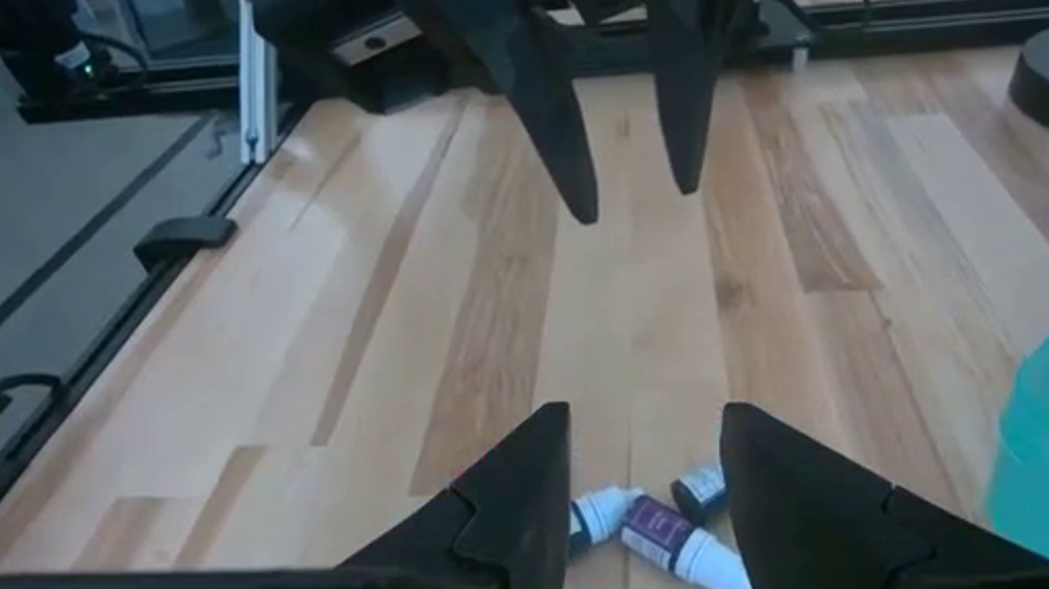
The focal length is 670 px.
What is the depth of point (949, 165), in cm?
40.9
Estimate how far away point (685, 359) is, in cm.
31.2
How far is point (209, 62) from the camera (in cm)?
61.6
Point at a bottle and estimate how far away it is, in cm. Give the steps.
Location: (660, 534)
Edge pixels: (678, 575), (705, 531)
Size in the image = sqrt((705 - 678)^2 + (575 - 531)^2) = 52 px
Physical size: about 1.7 cm
Distance from the camera = focal length * physical size / size in the image = 670 * 1.7 / 52 = 21.9 cm
